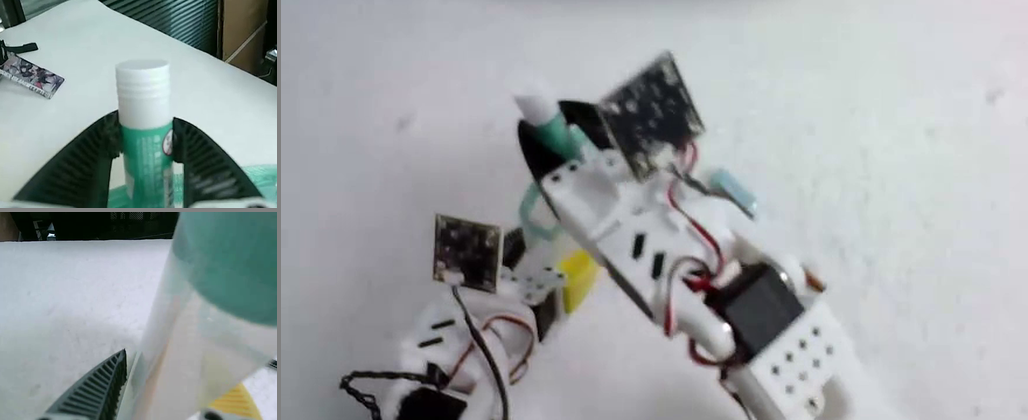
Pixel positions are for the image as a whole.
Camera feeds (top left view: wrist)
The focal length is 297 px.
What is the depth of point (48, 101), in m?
0.468
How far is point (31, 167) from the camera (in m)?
0.379
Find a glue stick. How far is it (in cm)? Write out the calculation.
Position in the image: (144, 94)
Opposite edges: (123, 147), (171, 144)
Size in the image = √((171 - 123)² + (147 - 144)²) = 48 px
True size ≈ 2.0 cm
Distance from the camera = focal length · true size / size in the image = 297 · 2.0 / 48 = 12.4 cm
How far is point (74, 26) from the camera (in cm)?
63.8
